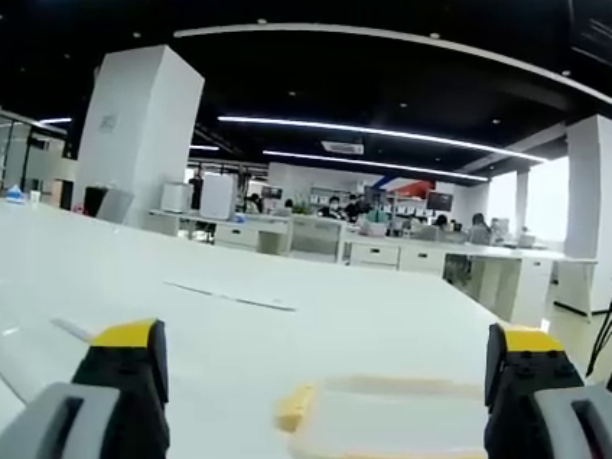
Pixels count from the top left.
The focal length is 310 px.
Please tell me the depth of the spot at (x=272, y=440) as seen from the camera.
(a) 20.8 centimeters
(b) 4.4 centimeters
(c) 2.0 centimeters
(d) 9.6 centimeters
(a) 20.8 centimeters
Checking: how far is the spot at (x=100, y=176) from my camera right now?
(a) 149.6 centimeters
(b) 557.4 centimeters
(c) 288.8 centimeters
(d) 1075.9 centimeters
(c) 288.8 centimeters
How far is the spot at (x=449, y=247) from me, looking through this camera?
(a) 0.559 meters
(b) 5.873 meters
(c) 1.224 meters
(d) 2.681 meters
(d) 2.681 meters
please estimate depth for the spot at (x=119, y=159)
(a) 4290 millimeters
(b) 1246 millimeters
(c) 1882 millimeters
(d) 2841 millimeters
(d) 2841 millimeters
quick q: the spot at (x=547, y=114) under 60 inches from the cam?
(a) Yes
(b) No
(b) No
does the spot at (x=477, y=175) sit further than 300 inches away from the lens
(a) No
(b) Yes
(a) No
